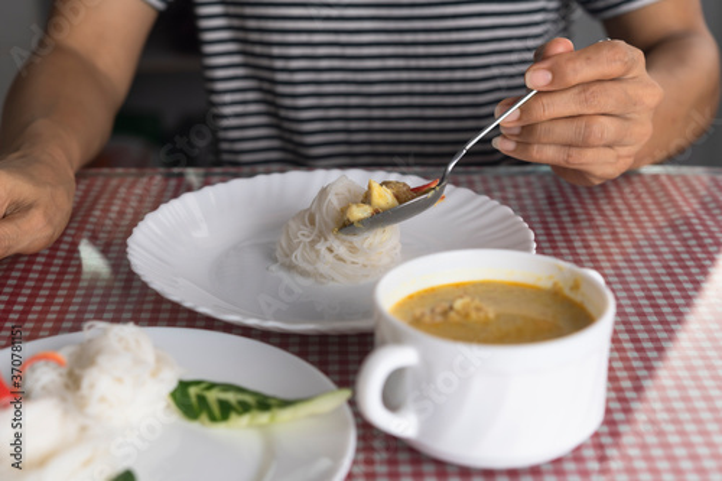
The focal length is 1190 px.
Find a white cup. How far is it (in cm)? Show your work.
Pixel: (488, 374)
Edges: (358, 374), (607, 363)
Apparent size = √((607 − 358)² + (374 − 363)²) = 249 px
Actual size ≈ 11.3 cm
Depth = focal length × actual size / apparent size = 1190 × 11.3 / 249 = 54.0 cm
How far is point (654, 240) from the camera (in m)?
0.794
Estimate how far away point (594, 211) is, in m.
0.839
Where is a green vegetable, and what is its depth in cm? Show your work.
Pixel: (247, 405)
Edges: (174, 402), (345, 400)
Apparent size = √((345 − 174)² + (402 − 400)²) = 171 px
Actual size ≈ 8.2 cm
Depth = focal length × actual size / apparent size = 1190 × 8.2 / 171 = 57.1 cm
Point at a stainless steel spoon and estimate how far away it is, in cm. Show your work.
Pixel: (429, 197)
Edges: (344, 234), (536, 91)
Apparent size = √((536 − 344)² + (234 − 91)²) = 239 px
Actual size ≈ 14.8 cm
Depth = focal length × actual size / apparent size = 1190 × 14.8 / 239 = 73.7 cm
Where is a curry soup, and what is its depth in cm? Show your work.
Pixel: (493, 312)
Edges: (392, 309), (592, 317)
Apparent size = √((592 − 392)² + (317 − 309)²) = 200 px
Actual size ≈ 9.7 cm
Depth = focal length × actual size / apparent size = 1190 × 9.7 / 200 = 57.7 cm
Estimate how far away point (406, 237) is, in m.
0.784
